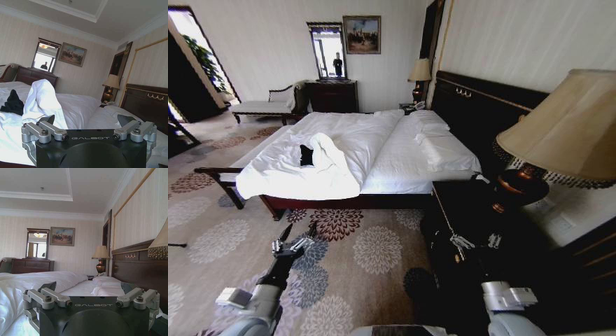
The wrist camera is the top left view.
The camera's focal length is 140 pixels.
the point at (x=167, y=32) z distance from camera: 2.15 meters
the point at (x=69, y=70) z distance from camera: 4.35 meters
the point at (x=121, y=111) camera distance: 2.24 meters
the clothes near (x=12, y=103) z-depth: 1.00 meters
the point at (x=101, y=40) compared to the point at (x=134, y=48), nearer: the point at (x=134, y=48)
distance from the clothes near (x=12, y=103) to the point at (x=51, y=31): 3.69 meters
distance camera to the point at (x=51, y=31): 4.21 meters
